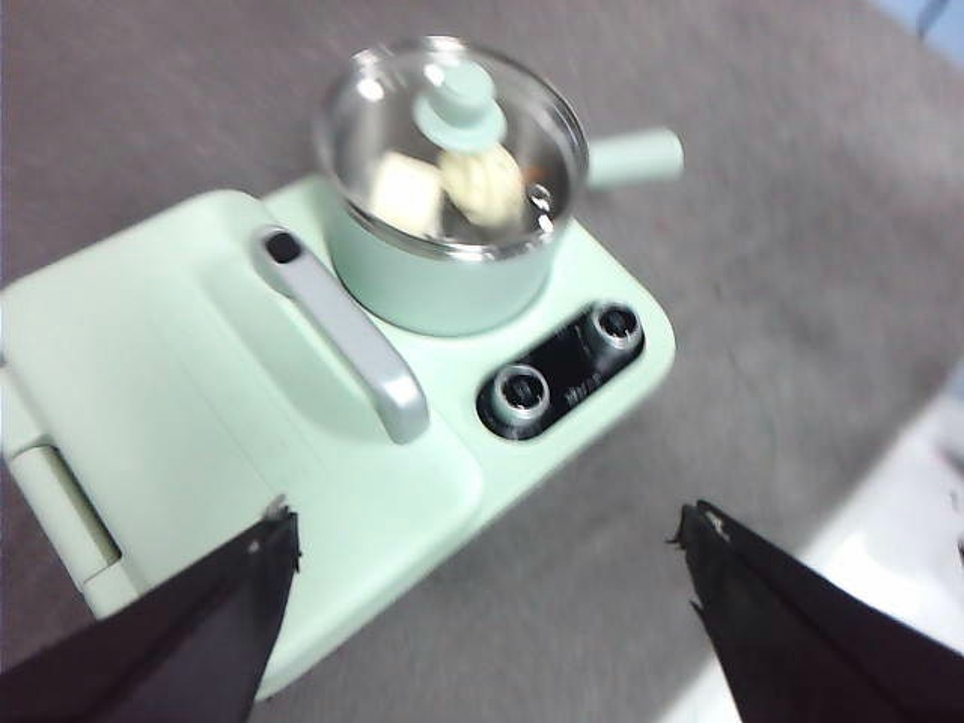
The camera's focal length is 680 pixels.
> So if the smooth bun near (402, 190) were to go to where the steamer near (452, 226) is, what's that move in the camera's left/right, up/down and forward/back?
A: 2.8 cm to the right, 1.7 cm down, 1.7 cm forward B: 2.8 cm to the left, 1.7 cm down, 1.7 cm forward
A
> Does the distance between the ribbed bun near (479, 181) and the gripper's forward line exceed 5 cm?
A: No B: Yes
A
